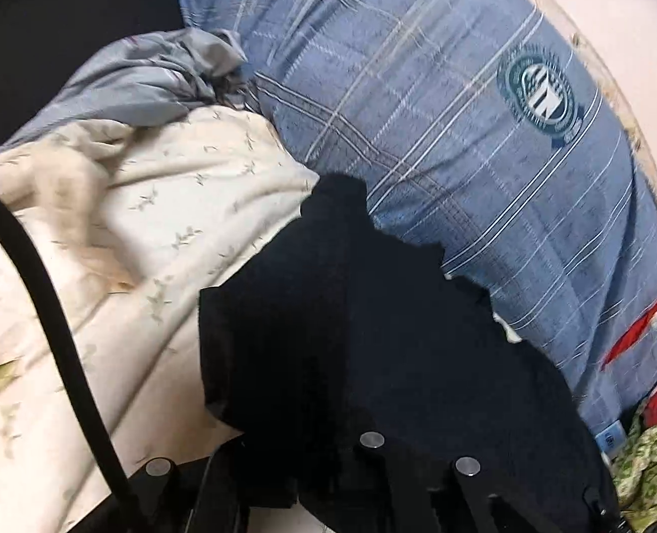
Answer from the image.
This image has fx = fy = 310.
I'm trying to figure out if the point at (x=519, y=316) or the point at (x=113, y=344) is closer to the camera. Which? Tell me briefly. It looks like the point at (x=113, y=344) is nearer.
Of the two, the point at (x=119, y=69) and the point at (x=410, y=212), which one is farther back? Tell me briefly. The point at (x=410, y=212), it's more distant.
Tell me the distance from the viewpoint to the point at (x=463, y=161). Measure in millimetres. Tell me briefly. It's 338mm away.
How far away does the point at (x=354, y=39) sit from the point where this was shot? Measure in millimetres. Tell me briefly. It's about 288mm away.
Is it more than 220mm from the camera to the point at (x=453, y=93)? Yes
